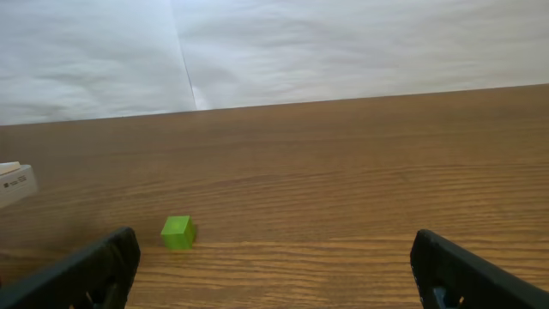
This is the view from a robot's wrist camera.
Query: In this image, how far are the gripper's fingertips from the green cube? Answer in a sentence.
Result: Distance from the claw tips to the green cube is estimated at 23.7 cm.
